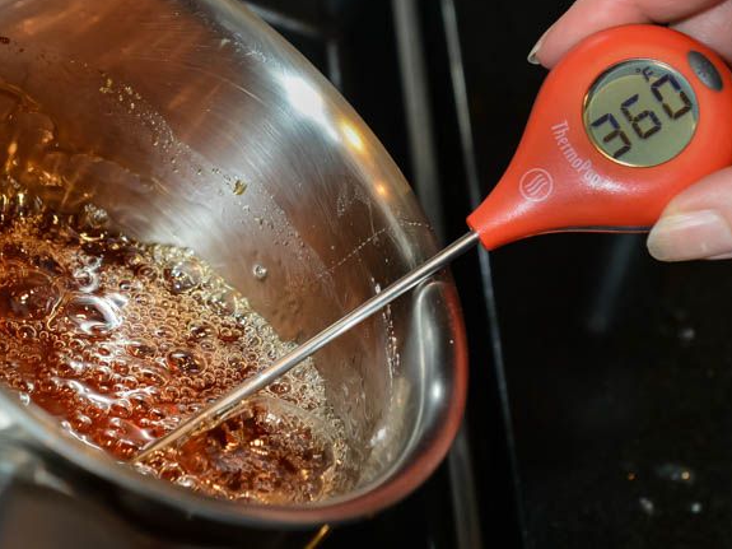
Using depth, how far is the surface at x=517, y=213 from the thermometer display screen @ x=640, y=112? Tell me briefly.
Estimated: 3.7 centimetres.
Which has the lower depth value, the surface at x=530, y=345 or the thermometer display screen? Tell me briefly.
The thermometer display screen sits closer.
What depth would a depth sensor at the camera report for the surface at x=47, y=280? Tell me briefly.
The surface at x=47, y=280 sits about 43.1 centimetres away.
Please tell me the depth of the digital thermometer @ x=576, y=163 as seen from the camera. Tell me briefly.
It's 38.7 centimetres away.
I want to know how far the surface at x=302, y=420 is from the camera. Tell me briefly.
The depth is 41.7 centimetres.
